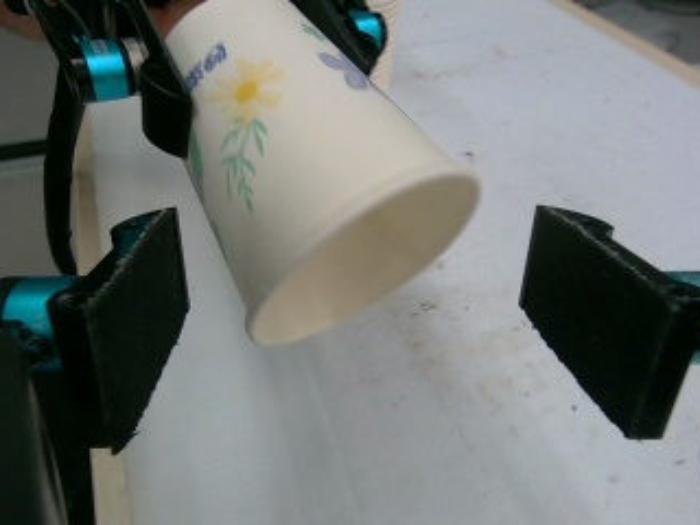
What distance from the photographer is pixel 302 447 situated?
20.7 cm

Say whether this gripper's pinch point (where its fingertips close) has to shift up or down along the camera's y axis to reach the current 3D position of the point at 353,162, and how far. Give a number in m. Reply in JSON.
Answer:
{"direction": "up", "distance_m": 0.027}

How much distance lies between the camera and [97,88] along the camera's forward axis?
0.116 m

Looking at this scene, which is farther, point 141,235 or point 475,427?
point 475,427

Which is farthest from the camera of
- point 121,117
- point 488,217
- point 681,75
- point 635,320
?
point 681,75

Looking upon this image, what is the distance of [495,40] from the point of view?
48.2 cm

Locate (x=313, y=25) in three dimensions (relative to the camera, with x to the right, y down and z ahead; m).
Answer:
(-0.011, -0.072, 0.143)

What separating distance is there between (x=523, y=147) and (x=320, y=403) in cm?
25.2

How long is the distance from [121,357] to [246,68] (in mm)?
75

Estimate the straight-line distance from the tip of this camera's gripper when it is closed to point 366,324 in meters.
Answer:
0.140

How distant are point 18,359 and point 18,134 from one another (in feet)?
5.614

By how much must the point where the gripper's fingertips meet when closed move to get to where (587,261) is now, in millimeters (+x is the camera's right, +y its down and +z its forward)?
(43, -7, -21)

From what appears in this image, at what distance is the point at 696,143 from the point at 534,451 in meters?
0.301

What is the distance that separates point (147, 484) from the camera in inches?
7.54

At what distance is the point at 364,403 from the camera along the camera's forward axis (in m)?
0.222

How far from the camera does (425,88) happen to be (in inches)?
16.28

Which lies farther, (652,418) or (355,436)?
(355,436)

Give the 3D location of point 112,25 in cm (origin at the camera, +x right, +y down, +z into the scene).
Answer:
(-6.5, -6.5, 12.5)

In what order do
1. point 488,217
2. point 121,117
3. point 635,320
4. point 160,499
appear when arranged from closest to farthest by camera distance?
1. point 635,320
2. point 160,499
3. point 488,217
4. point 121,117

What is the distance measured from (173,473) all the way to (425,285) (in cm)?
15.8

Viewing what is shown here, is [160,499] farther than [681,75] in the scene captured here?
No

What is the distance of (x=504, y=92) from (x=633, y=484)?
31.6 cm

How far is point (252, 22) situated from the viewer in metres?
0.122

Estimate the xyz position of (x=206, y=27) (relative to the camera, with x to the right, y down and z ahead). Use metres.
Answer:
(-0.037, -0.061, 0.121)

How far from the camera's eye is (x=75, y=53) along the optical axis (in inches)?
4.48

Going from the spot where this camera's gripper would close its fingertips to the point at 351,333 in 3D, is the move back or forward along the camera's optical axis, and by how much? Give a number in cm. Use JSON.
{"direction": "forward", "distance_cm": 13.3}

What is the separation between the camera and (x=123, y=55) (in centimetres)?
11.6
